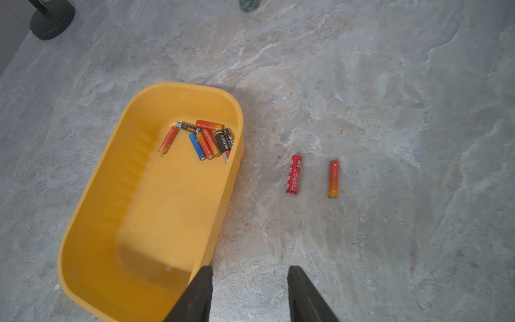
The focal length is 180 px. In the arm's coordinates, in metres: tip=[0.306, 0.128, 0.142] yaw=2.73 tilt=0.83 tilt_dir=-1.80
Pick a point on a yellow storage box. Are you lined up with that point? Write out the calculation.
Yellow storage box: at (156, 223)
Where the gripper would land, going straight down: (272, 256)
Error right in the image ~ -0.162 m
Error up in the image ~ 0.038 m
Image right, in the arm's axes = (cos(yaw), sin(yaw)) = (cos(2.73), sin(2.73)) = (-0.916, 0.400)
Image up, in the arm's axes = (-sin(yaw), cos(yaw)) = (-0.400, -0.916)
Move = error right * image right + error up * image up = -0.162 * (-0.916, 0.400) + 0.038 * (-0.400, -0.916) = (0.133, -0.100) m
Target = tip + move = (0.306, 0.128) + (0.133, -0.100) = (0.439, 0.028) m
Distance to move = sqrt(0.133**2 + (-0.100)**2) = 0.166 m
Lined up (within 0.02 m)? 0.166 >= 0.02, so no
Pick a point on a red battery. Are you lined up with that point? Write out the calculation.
Red battery: at (294, 175)
Where the gripper would land, going straight down: (272, 256)
Error right in the image ~ 0.033 m
Error up in the image ~ 0.090 m
Image right, in the arm's axes = (cos(yaw), sin(yaw)) = (cos(2.73), sin(2.73)) = (-0.916, 0.400)
Image up, in the arm's axes = (-sin(yaw), cos(yaw)) = (-0.400, -0.916)
Move = error right * image right + error up * image up = 0.033 * (-0.916, 0.400) + 0.090 * (-0.400, -0.916) = (-0.066, -0.069) m
Target = tip + move = (0.306, 0.128) + (-0.066, -0.069) = (0.240, 0.059) m
Distance to move = sqrt((-0.066)**2 + (-0.069)**2) = 0.095 m
Lined up (within 0.02 m)? 0.095 >= 0.02, so no
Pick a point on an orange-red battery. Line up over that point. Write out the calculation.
Orange-red battery: at (333, 179)
Where the gripper would land, going straight down: (272, 256)
Error right in the image ~ 0.080 m
Error up in the image ~ 0.083 m
Image right, in the arm's axes = (cos(yaw), sin(yaw)) = (cos(2.73), sin(2.73)) = (-0.916, 0.400)
Image up, in the arm's axes = (-sin(yaw), cos(yaw)) = (-0.400, -0.916)
Move = error right * image right + error up * image up = 0.080 * (-0.916, 0.400) + 0.083 * (-0.400, -0.916) = (-0.106, -0.044) m
Target = tip + move = (0.306, 0.128) + (-0.106, -0.044) = (0.200, 0.084) m
Distance to move = sqrt((-0.106)**2 + (-0.044)**2) = 0.115 m
Lined up already (within 0.02 m)? 0.115 >= 0.02, so no
